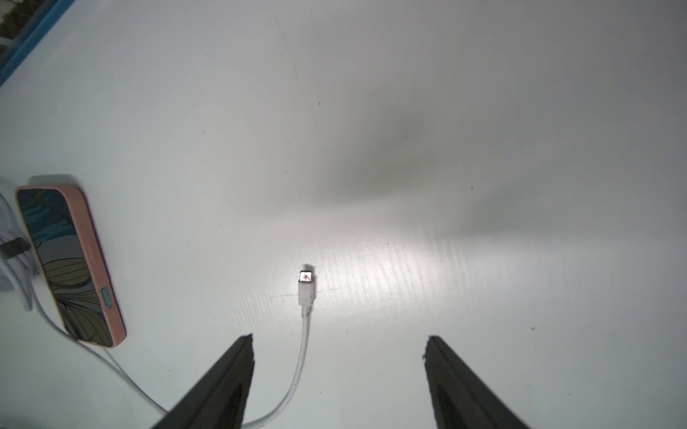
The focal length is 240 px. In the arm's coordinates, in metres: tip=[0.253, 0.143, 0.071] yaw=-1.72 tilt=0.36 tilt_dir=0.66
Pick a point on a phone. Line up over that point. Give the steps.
Phone: pixel (53, 207)
Spot straight below the gripper: (365, 275)
Error right in the image ≈ -0.264 m
Error up in the image ≈ 0.027 m
Image right, in the arm's axes = (cos(yaw), sin(yaw)) = (cos(-1.72), sin(-1.72)) = (-0.149, -0.989)
Image up, in the arm's axes = (-sin(yaw), cos(yaw)) = (0.989, -0.149)
Move = error right · image right + error up · image up = -0.264 · (-0.149, -0.989) + 0.027 · (0.989, -0.149) = (0.066, 0.257) m
Target = tip + move = (0.253, 0.143) + (0.066, 0.257) = (0.319, 0.400) m
Distance to move = √(0.066² + 0.257²) = 0.265 m
Lined up before the move (within 0.02 m)? 0.265 ≥ 0.02, so no
